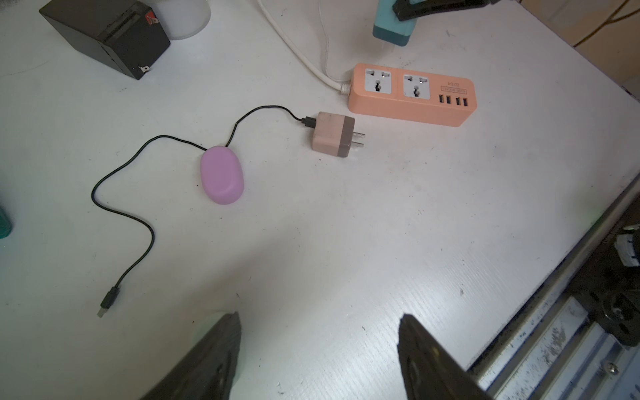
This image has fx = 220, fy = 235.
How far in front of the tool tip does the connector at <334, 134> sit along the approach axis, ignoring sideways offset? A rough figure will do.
20cm forward.
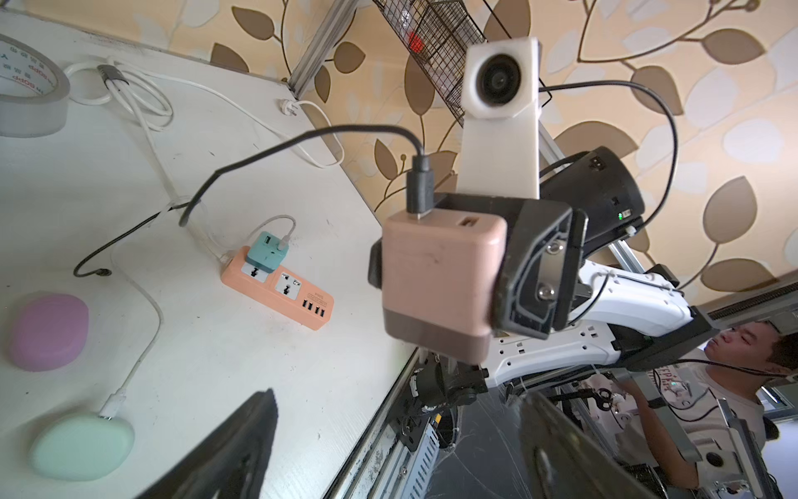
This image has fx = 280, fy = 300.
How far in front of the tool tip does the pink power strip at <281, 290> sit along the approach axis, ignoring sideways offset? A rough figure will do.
27cm forward.
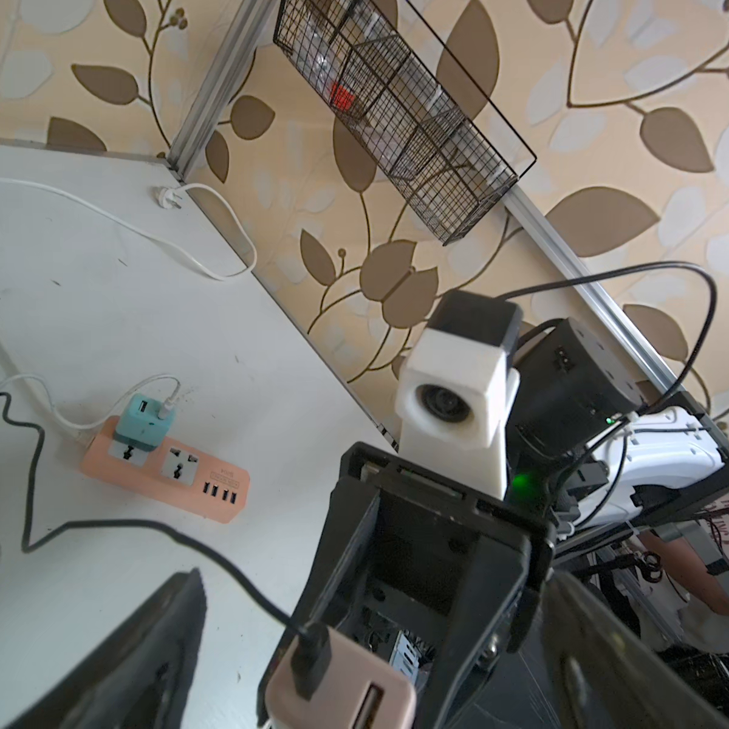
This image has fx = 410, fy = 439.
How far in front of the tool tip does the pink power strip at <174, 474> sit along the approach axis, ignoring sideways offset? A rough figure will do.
26cm forward.
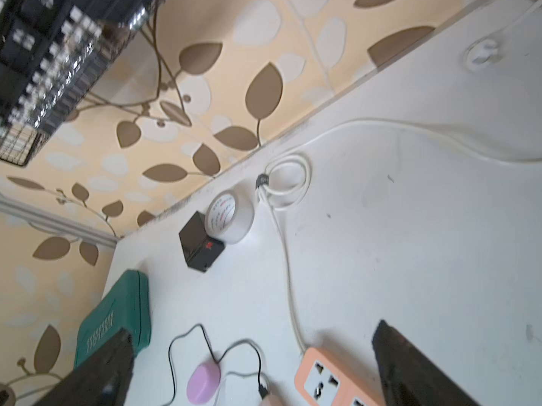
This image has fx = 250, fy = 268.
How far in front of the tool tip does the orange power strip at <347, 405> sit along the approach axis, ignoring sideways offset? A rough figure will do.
8cm forward.
